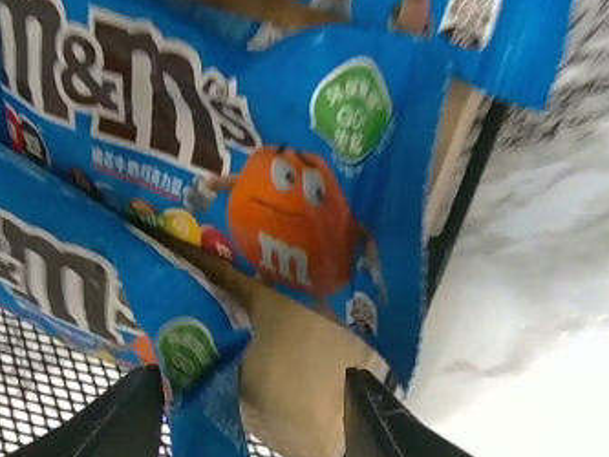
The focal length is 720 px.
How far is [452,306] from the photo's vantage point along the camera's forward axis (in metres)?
0.17

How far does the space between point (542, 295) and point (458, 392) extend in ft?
0.12

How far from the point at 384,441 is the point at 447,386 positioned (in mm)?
88

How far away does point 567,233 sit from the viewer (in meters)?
0.16

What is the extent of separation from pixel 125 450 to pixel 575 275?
0.337ft

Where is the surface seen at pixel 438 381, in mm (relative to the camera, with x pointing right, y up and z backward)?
(35, -40, -184)

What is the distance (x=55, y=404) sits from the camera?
27.6 centimetres

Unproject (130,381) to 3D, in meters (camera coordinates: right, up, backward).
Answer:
(-0.033, -0.029, -0.132)

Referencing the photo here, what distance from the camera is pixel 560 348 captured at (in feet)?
0.54

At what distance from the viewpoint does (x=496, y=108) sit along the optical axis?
15.5 centimetres

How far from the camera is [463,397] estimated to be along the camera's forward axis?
0.18 meters

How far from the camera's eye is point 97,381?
0.844ft

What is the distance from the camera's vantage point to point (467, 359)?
178mm

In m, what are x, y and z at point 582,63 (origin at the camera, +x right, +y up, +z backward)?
(0.054, 0.032, -0.145)

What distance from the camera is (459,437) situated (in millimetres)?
186
